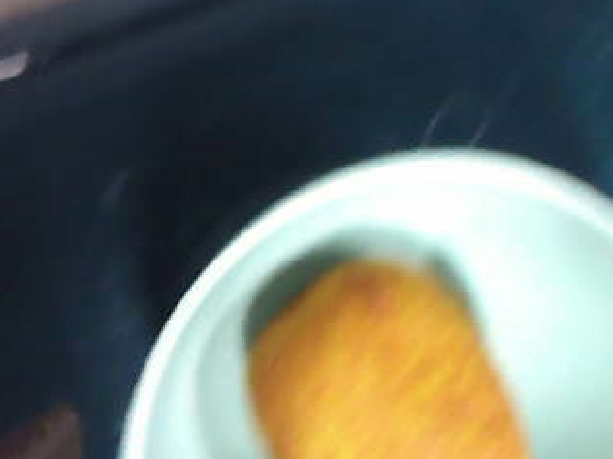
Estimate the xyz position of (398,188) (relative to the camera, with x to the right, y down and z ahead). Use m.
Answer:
(0.019, -0.008, 0.181)

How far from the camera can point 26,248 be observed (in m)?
0.22

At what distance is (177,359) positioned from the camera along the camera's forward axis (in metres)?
0.18

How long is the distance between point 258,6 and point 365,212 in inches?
2.51

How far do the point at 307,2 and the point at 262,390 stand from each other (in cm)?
9.8

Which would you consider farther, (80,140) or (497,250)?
(80,140)

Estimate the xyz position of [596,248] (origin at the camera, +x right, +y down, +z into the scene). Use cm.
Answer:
(6.1, 0.4, 18.1)

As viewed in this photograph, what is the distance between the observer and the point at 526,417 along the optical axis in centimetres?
21.6

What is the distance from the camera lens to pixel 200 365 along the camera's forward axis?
20.0cm

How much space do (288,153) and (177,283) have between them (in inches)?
1.66

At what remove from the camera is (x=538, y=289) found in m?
0.20

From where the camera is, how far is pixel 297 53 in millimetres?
223

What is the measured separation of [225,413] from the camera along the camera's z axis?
0.22 m

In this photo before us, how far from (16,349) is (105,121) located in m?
0.06

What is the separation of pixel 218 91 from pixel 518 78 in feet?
0.26

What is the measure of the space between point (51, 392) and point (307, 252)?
7.1 cm

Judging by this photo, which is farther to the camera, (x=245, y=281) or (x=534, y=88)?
(x=534, y=88)

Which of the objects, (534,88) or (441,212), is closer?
(441,212)

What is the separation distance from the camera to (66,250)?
220mm

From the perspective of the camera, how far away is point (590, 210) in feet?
0.57

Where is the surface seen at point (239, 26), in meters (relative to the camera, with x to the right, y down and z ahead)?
(-0.016, -0.051, 0.222)
